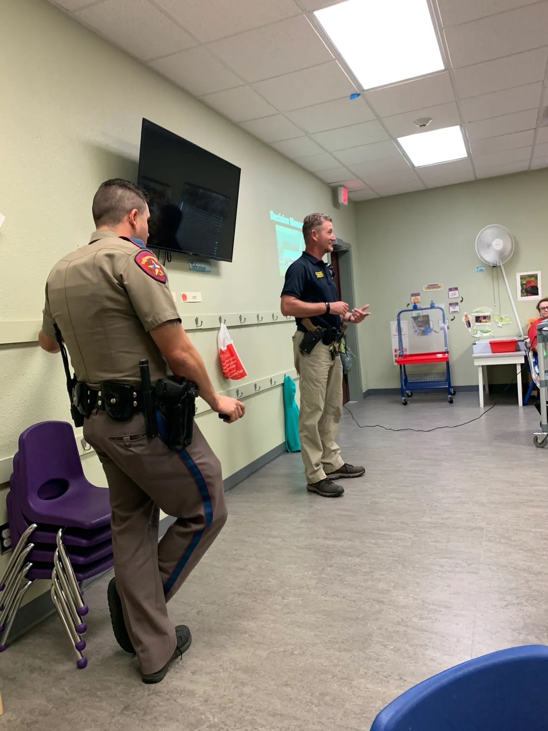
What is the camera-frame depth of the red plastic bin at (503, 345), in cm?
569.5
